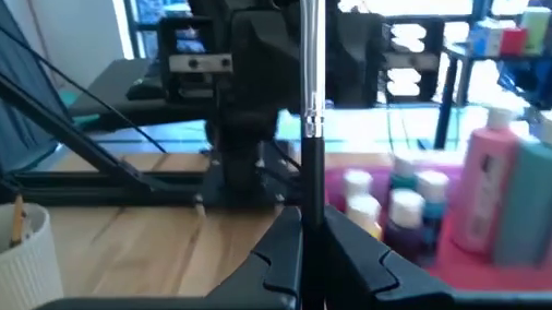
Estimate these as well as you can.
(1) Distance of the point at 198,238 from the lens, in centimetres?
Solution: around 42.7 cm
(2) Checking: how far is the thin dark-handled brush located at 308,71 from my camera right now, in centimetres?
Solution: around 8.4 cm
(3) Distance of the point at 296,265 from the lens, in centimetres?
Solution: around 6.8 cm
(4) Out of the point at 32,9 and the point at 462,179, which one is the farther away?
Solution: the point at 32,9
